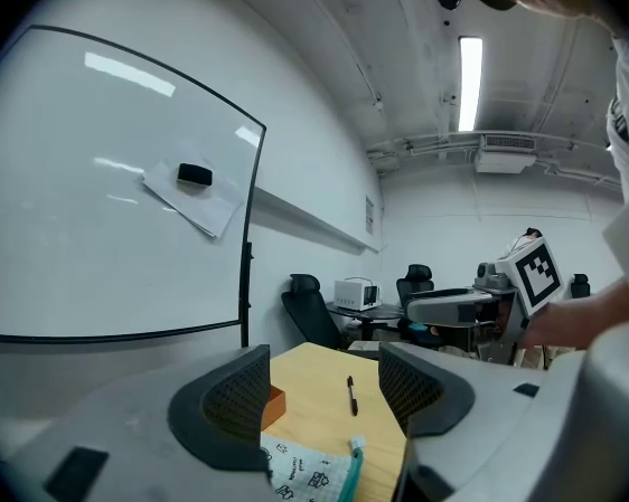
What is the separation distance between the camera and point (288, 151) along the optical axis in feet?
3.395

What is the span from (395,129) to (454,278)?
8.263 feet

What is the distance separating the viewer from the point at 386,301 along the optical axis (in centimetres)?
280.5

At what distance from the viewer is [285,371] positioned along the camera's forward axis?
0.444m

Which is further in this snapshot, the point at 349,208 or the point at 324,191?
the point at 349,208

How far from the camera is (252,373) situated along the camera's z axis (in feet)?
0.202

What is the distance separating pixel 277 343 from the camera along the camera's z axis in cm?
110.9

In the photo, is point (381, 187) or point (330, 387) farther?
point (381, 187)

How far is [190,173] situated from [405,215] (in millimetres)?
3210

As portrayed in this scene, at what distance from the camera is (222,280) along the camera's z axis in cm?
55.6

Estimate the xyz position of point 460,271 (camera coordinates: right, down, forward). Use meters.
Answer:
(2.362, 0.294, 2.198)

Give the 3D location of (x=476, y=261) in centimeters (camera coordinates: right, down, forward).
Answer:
(259.0, 12.0, 206.9)

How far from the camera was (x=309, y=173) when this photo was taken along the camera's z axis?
1.236 m

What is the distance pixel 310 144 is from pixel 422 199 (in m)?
2.484

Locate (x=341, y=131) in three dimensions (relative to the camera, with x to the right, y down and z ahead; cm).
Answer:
(30.8, -141.4, 176.3)

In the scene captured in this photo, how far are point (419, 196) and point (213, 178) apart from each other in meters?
3.286

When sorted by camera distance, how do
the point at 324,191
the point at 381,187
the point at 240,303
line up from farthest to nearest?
the point at 381,187 → the point at 324,191 → the point at 240,303

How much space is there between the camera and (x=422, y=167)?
8.922 feet

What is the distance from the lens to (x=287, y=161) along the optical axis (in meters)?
1.032

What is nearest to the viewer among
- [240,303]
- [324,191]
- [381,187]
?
[240,303]

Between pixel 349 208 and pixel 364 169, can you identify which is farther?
pixel 364 169

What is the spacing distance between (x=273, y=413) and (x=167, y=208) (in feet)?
1.920

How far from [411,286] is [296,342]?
4.655 feet
